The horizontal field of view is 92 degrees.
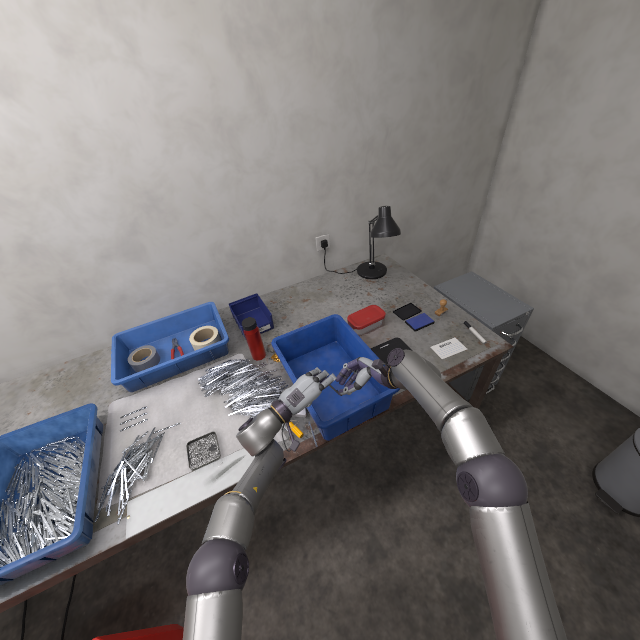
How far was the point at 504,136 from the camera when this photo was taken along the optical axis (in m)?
1.85

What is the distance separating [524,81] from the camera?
1.66 metres

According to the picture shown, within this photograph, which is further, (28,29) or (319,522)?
(319,522)

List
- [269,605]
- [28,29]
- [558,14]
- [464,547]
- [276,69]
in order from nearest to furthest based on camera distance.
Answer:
1. [28,29]
2. [276,69]
3. [269,605]
4. [464,547]
5. [558,14]

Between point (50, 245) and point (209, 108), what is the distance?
0.80 metres

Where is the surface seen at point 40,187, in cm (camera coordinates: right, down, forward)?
(-97.3, -46.1, 107.7)

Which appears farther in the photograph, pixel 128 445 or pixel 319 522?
pixel 319 522

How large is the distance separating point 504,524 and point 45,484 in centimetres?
128.3

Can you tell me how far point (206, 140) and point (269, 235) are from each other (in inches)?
19.00

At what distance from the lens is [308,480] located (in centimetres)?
160.4

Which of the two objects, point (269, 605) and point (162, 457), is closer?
point (162, 457)

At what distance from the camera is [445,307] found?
4.792 ft

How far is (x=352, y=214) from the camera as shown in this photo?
1.70m

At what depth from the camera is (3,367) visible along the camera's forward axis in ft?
4.47

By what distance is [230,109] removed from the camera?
1.19m

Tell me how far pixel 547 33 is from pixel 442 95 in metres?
0.56

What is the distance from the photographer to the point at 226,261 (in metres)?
1.54

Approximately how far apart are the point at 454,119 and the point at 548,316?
133.4 cm

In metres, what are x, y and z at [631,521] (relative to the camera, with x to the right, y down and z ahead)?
(1.375, 0.889, 1.365)

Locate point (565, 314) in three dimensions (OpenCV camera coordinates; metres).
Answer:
(1.498, -0.034, 1.888)

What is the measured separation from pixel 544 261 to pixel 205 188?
1956 millimetres

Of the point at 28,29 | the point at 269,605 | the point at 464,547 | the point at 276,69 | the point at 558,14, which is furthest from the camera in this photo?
the point at 558,14

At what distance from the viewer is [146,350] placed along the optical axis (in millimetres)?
1371
